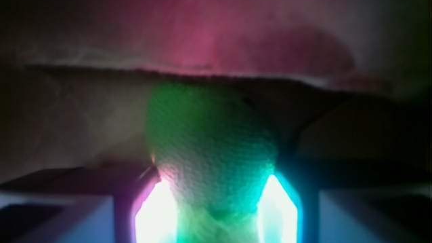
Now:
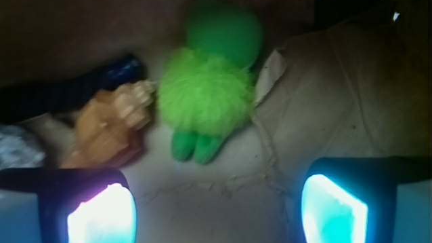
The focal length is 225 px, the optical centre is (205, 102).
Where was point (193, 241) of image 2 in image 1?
out of view
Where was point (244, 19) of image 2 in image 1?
moved
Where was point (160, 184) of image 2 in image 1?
out of view
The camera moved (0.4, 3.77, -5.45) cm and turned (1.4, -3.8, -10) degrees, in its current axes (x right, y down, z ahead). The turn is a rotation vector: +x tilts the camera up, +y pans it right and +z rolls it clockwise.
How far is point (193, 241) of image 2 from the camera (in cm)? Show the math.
Match in image 1: out of view, so can't triangulate
Depth by eye ≈ 11.4 cm
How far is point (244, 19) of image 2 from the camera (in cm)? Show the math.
Match in image 1: it moved, so can't triangulate
Depth by eye ≈ 10.6 cm
